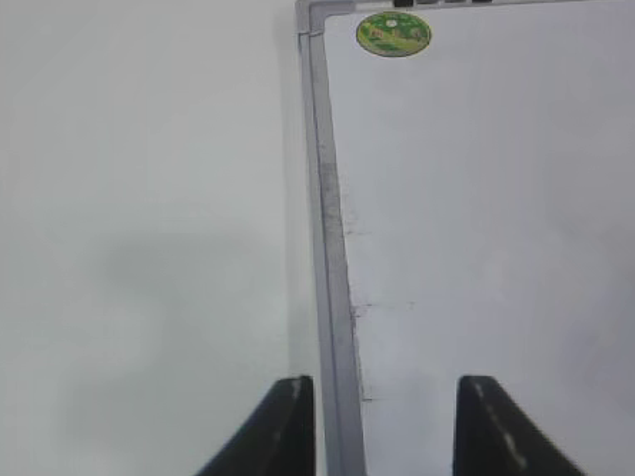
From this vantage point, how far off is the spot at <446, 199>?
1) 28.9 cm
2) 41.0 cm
2
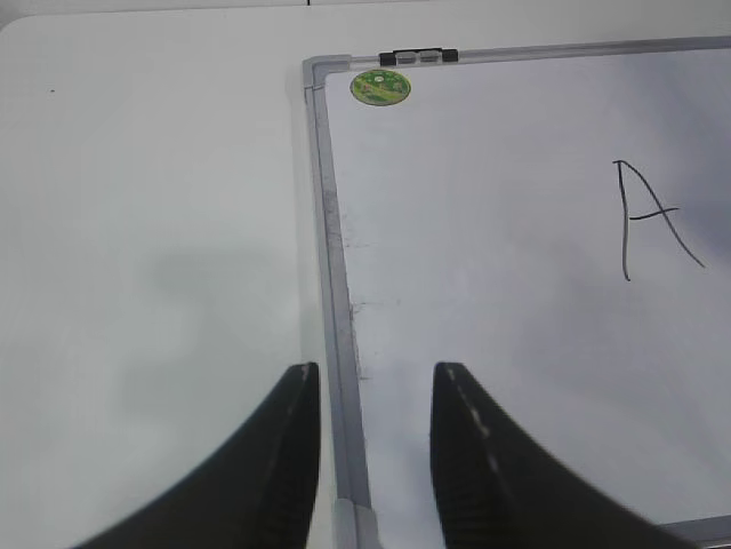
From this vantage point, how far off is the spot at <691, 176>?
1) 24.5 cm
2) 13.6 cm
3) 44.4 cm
3
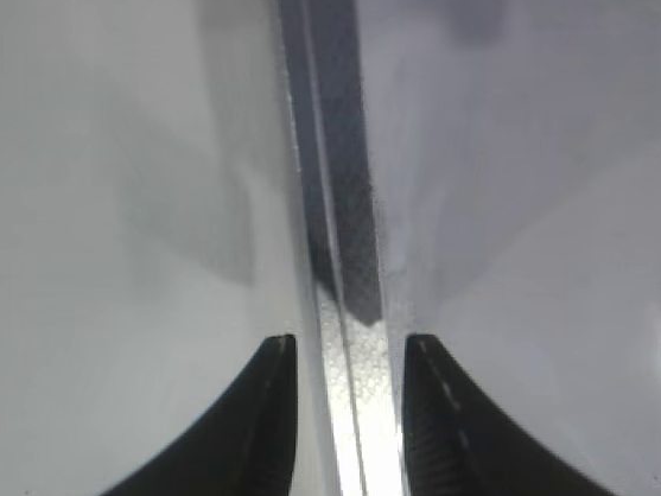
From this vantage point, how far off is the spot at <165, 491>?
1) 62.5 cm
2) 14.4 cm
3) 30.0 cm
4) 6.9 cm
4
